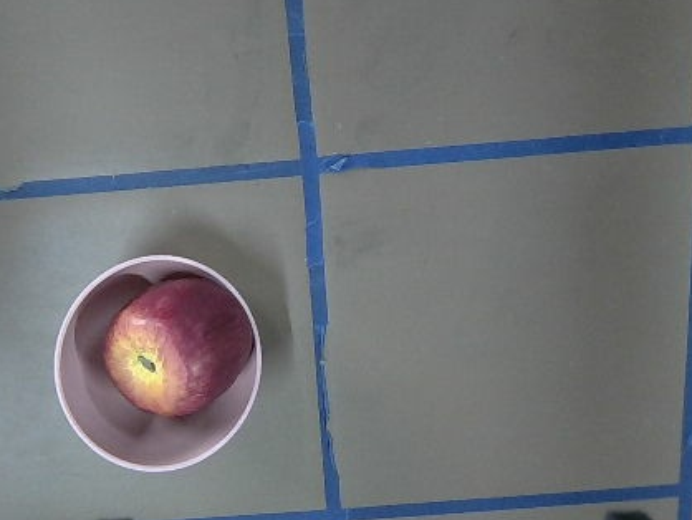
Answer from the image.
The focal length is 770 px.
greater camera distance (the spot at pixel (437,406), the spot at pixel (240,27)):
The spot at pixel (437,406).
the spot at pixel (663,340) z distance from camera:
0.499 meters.
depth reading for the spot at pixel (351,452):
0.510 meters.
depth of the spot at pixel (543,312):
0.490 meters.
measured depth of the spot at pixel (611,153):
0.466 meters.
